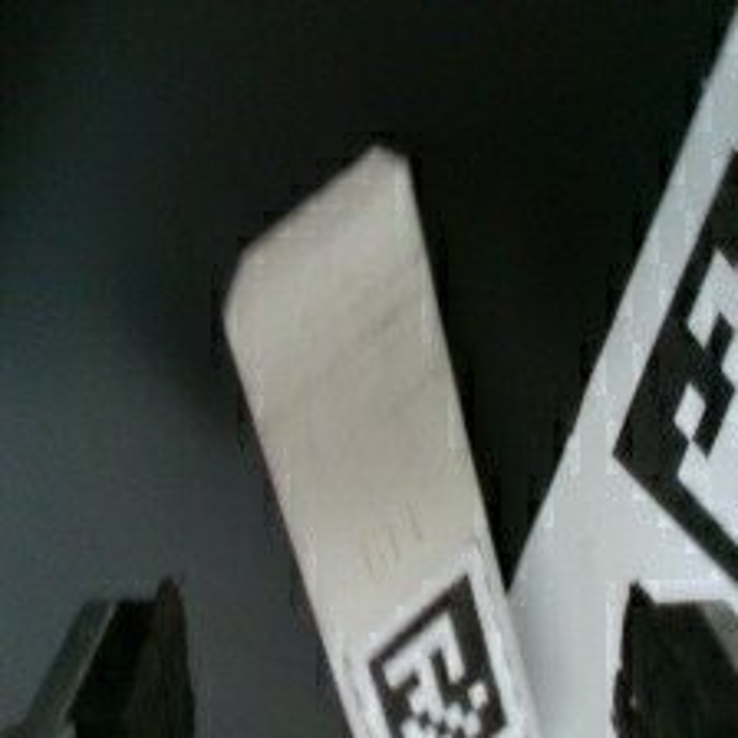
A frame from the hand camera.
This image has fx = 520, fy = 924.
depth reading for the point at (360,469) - 3.4 inches
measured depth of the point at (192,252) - 4.2 inches
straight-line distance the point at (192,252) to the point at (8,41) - 1.5 inches
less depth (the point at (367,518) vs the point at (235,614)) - the point at (367,518)
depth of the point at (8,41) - 3.7 inches
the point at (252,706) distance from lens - 4.8 inches
